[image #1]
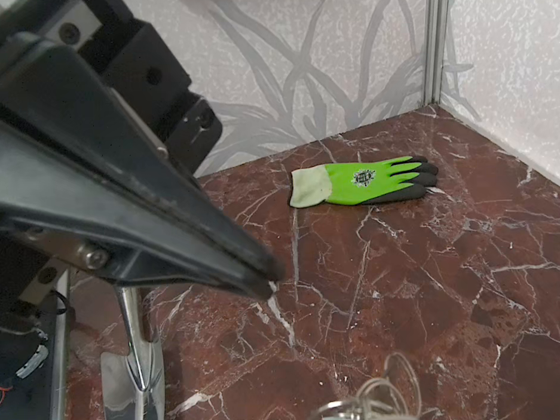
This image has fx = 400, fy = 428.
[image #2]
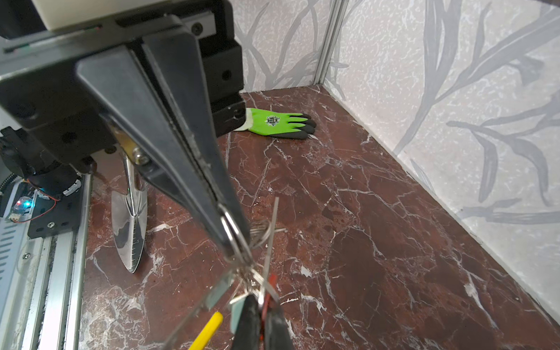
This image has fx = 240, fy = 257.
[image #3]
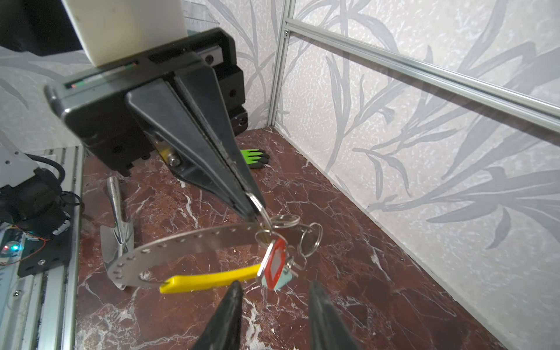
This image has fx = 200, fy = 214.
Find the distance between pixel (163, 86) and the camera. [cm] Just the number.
9.8
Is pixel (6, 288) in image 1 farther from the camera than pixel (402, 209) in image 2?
no
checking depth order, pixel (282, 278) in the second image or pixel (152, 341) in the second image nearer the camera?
pixel (152, 341) in the second image
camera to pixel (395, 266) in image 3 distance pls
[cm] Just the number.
51.2
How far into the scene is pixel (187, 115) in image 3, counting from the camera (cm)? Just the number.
9.7
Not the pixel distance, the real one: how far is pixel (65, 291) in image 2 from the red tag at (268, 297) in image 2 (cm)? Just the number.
41.0
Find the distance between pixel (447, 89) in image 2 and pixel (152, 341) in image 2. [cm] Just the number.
70.8
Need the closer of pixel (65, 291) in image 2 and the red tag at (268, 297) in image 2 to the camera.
red tag at (268, 297) in image 2
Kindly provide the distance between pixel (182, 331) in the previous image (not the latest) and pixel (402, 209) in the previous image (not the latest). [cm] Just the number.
47.8
